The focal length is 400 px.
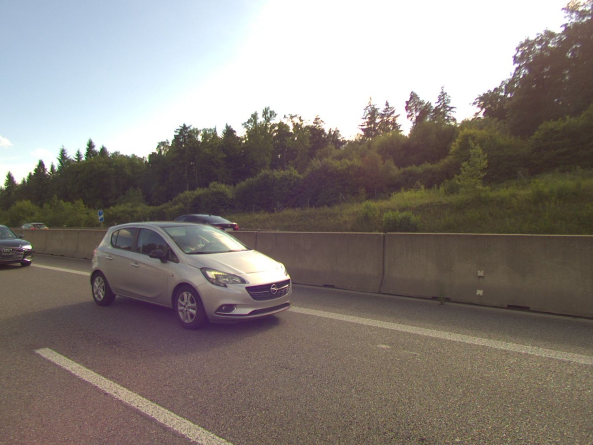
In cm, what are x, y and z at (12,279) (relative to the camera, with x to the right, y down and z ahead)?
(-767, 150, 1040)

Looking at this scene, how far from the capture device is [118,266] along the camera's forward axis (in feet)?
21.3

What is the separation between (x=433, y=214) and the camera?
30.0m

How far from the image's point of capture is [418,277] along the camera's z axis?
7.79m

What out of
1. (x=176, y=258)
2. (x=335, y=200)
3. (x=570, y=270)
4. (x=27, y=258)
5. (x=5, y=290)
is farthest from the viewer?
(x=335, y=200)

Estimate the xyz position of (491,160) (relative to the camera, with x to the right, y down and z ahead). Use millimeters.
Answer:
(16376, -5129, 35334)

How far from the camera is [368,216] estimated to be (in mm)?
32456

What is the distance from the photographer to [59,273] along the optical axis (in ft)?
38.5

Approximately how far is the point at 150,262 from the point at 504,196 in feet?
91.7

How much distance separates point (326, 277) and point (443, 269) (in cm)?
247

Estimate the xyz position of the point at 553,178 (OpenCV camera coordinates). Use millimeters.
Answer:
(19131, -3179, 31684)

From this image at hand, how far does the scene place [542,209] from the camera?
2638 centimetres

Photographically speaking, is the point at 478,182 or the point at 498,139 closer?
the point at 478,182

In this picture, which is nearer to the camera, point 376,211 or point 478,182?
point 478,182

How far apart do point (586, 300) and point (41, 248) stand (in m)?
21.1

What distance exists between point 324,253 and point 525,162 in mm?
32974

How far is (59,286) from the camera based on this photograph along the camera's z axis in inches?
358

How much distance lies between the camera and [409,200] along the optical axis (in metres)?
34.3

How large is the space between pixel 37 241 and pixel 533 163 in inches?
1442

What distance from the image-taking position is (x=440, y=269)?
755 centimetres

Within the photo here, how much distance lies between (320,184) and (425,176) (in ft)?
37.3

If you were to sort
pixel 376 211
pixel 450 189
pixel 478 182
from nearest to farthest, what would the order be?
pixel 478 182 → pixel 376 211 → pixel 450 189

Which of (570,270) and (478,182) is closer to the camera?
(570,270)
